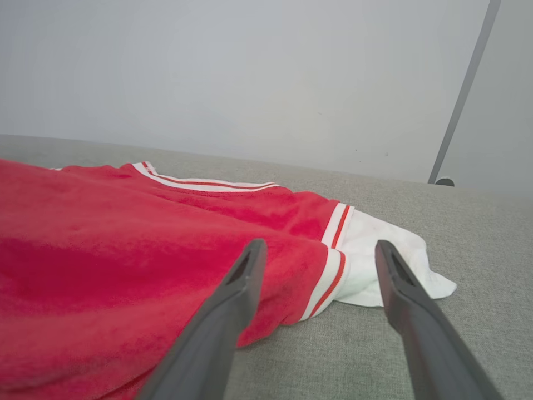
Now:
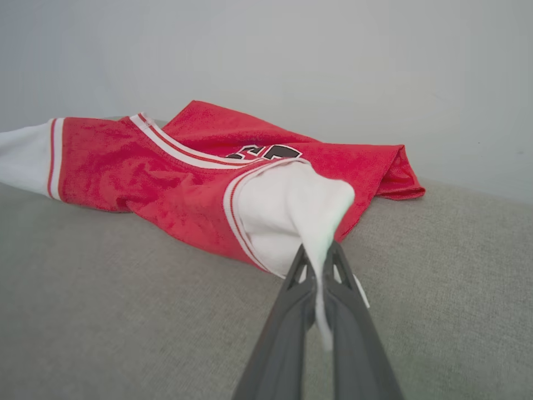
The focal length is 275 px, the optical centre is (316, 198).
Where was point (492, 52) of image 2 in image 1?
[356, 75]
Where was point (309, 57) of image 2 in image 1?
[207, 81]
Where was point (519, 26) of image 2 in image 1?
[371, 55]
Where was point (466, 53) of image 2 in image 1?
[338, 76]
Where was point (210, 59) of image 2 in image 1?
[98, 84]
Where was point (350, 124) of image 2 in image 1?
[251, 143]
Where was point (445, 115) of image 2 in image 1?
[330, 128]
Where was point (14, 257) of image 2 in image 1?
out of view
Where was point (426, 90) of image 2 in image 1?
[312, 108]
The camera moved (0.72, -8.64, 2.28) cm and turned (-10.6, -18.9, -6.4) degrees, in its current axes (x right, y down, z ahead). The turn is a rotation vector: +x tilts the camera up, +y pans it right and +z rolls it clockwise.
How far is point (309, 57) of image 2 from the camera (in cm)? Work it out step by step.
Match in image 1: (207, 81)
Lens distortion: small
With the camera's turn undone = (207, 81) rotated by (10.6, 18.9, 6.4) degrees = (314, 18)
Disparity in y = 18 - 57 = -39 px
Pixels from centre = 18 - 198 = -180 px
Depth = (focal length * move down - pixels from centre * move ahead) / disparity = (275 * (-8.64) - (-180) * 2.28) / (-39) = (-2376 - (-410.4)) / (-39) = -1965.6 / (-39) = 50.4 cm
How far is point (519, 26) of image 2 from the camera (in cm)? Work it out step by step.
Match in image 1: (371, 55)
Lens distortion: too large to triangulate
Depth by eye: about 34.0 cm
